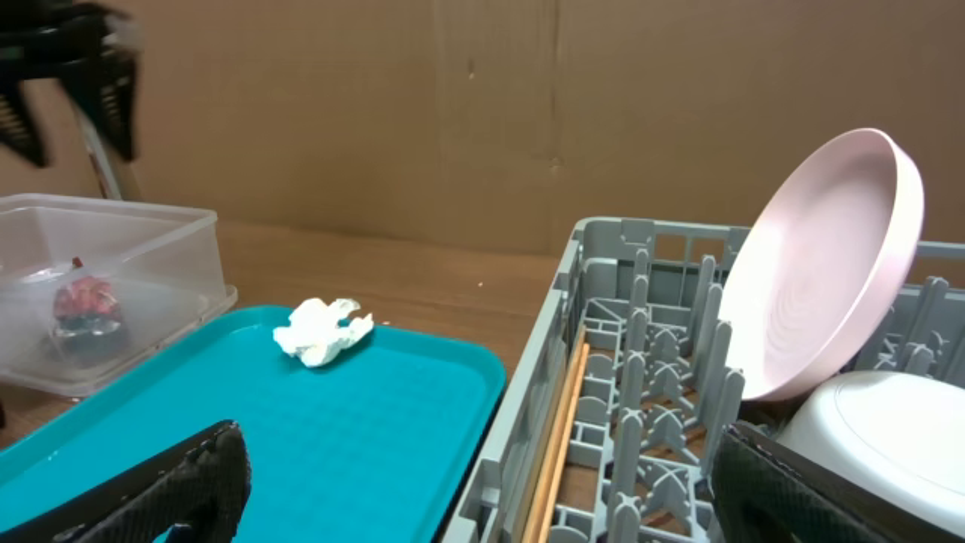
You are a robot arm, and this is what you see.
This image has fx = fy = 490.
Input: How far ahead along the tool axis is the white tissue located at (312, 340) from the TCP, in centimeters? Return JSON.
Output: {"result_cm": 28.2}
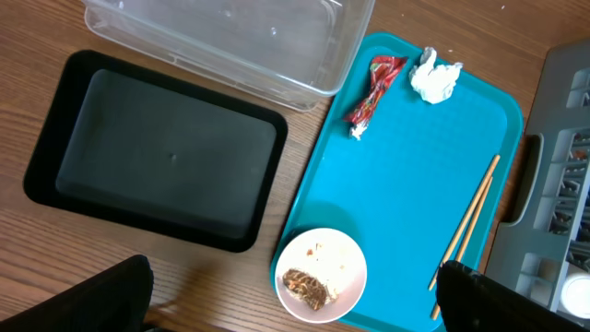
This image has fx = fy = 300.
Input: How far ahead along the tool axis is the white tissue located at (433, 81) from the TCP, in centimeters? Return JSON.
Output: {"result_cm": 36.9}
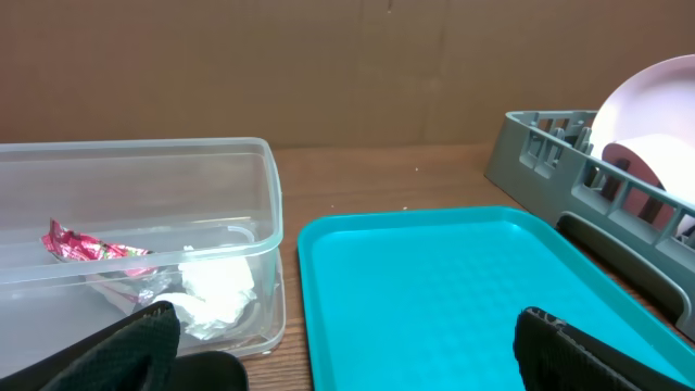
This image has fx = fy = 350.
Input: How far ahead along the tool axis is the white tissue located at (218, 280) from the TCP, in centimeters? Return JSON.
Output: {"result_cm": 10.9}
